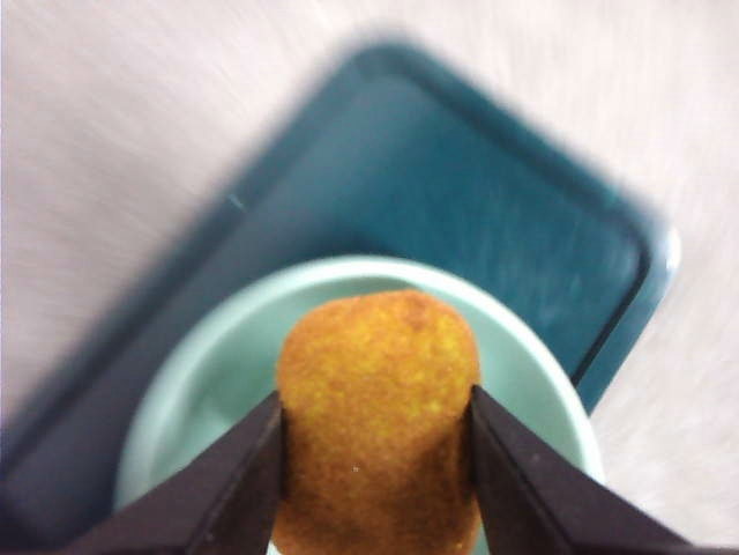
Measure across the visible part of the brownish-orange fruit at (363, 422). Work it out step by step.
Real size ≈ 3.6 cm
Edge pixels: (286, 422), (467, 422)
Size in the image = 467 - 286 = 181 px
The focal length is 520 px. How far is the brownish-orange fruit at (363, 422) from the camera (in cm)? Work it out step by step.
Distance = focal length * real size / size in the image = 520 * 3.6 / 181 = 10.3 cm
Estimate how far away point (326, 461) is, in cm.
10.0
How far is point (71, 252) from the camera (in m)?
0.214
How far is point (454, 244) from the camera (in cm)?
22.3
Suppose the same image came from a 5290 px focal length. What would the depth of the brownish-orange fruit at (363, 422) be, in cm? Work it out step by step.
Distance = focal length * real size / size in the image = 5290 * 3.6 / 181 = 105.2 cm
